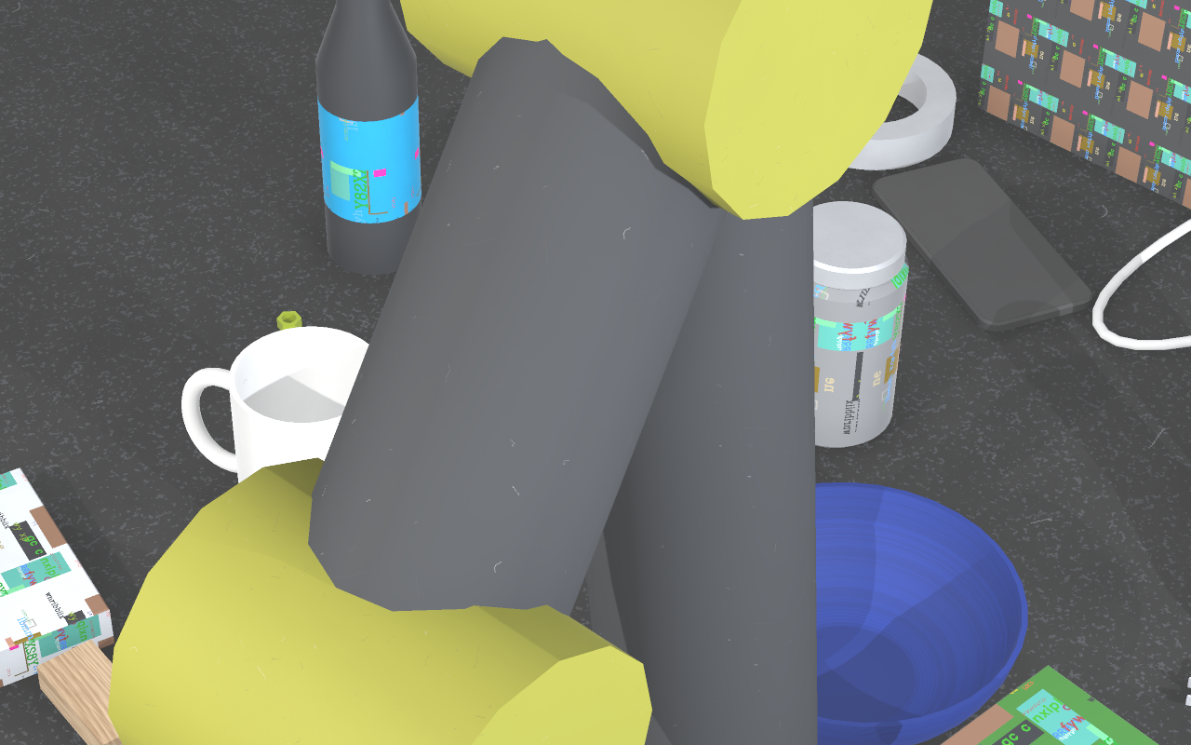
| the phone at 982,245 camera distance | 1.66m |
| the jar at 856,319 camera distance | 1.46m |
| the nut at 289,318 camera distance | 1.61m |
